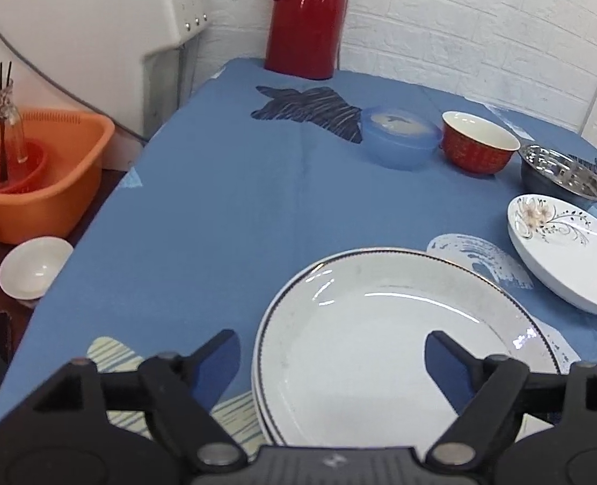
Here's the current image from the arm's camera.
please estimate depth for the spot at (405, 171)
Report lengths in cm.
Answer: Maybe 44.0 centimeters.
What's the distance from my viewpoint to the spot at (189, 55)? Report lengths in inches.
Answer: Estimated at 30.8 inches.
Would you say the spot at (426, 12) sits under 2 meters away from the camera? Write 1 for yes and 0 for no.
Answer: 1
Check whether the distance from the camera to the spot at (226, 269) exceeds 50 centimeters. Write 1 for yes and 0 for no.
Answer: 0
